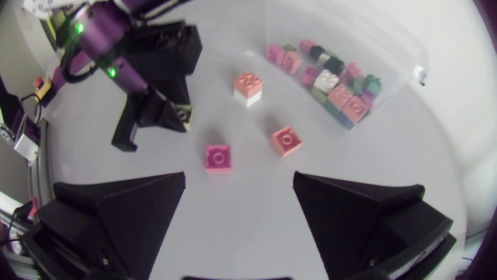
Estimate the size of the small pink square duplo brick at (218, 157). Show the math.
Actual size ≈ 3.5 cm
Edge pixels: (218, 145), (218, 173)
Size in pixels = 173 - 145 = 28 px
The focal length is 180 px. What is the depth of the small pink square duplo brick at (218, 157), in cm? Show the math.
Depth = focal length · actual size / size in pixels = 180 · 3.5 / 28 = 22.5 cm
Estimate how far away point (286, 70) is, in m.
0.320
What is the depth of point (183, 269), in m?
0.159
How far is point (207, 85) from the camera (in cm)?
30.4
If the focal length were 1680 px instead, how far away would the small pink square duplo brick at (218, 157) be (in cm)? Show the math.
Depth = focal length · actual size / size in pixels = 1680 · 3.5 / 28 = 210.0 cm
